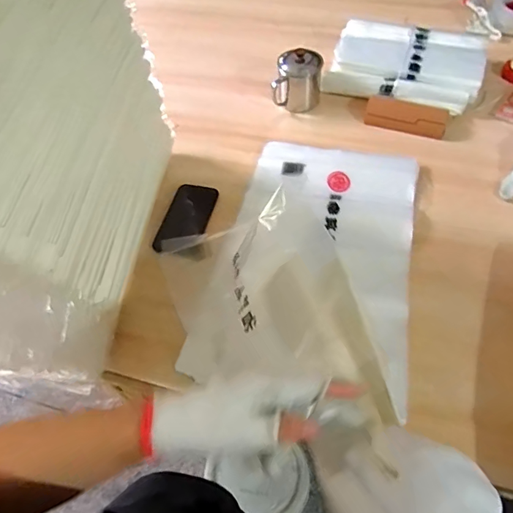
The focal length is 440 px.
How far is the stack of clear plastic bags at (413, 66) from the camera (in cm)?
92.8
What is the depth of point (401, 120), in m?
0.851
